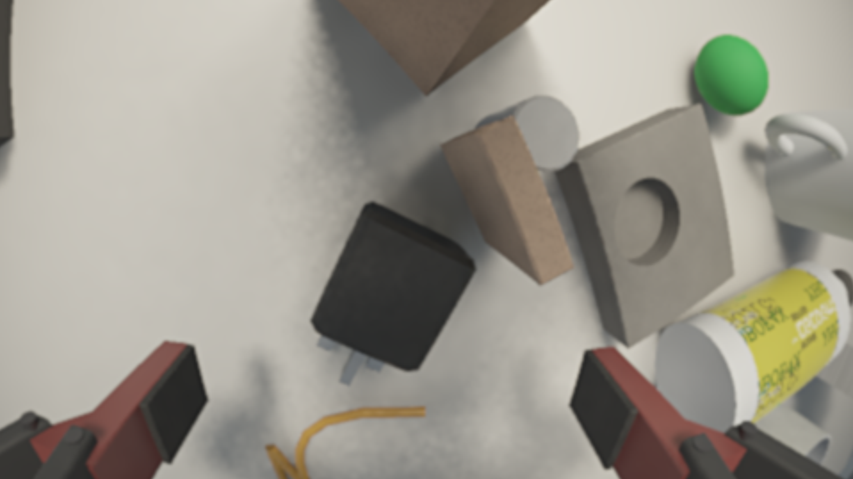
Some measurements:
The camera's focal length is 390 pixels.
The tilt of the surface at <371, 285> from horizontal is 0°.
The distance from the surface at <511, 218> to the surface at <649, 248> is 0.098 m.
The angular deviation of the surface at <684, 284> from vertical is 90°.
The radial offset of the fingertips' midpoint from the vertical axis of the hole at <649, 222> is 0.110 m.
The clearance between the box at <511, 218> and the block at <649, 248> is 0.028 m.
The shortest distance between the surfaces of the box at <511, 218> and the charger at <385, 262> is 0.010 m.
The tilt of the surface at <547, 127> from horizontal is 0°.
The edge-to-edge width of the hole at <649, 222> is 0.036 m.
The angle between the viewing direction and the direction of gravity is 13°.
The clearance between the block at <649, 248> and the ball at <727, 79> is 0.015 m.
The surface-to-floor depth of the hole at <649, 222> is 0.012 m.
